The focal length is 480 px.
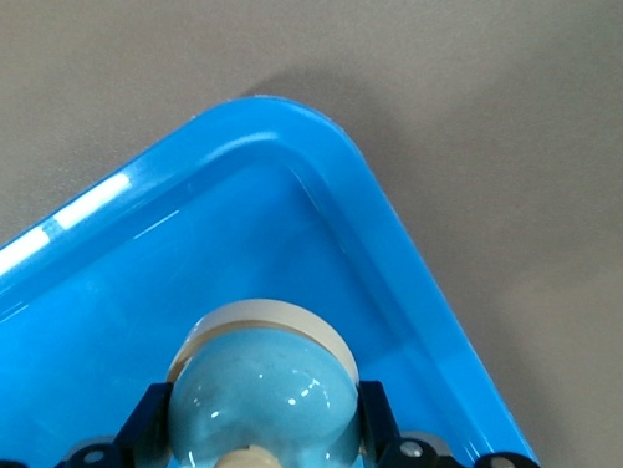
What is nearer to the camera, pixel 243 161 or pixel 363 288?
pixel 243 161

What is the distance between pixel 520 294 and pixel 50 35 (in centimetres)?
20.9

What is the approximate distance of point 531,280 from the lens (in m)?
0.200

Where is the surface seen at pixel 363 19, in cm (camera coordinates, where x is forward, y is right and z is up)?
(16.9, 1.8, 7.6)

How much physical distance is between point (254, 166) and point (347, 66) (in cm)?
5.0

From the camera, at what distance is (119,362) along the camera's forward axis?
0.211 meters

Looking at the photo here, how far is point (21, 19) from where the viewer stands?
0.553 feet

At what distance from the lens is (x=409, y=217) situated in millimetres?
191

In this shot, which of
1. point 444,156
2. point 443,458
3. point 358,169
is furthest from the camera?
point 444,156

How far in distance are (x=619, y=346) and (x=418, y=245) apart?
10.1cm

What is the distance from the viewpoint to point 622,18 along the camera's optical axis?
0.551 ft

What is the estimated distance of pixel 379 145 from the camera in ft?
0.600

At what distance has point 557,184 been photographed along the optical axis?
0.187 meters

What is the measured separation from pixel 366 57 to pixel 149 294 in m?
0.127

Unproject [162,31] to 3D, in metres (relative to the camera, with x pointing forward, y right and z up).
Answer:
(0.170, -0.054, 0.073)

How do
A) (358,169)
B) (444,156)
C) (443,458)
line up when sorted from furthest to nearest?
(444,156) > (358,169) > (443,458)

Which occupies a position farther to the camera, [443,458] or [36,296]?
[36,296]

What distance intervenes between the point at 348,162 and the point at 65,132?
0.112 meters

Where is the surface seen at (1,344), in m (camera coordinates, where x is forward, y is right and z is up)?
(0.208, -0.137, -0.049)

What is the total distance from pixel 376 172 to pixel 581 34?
8.6 cm

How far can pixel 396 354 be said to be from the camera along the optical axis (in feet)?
0.677

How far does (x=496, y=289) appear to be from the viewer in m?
0.201

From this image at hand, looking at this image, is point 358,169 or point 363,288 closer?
point 358,169
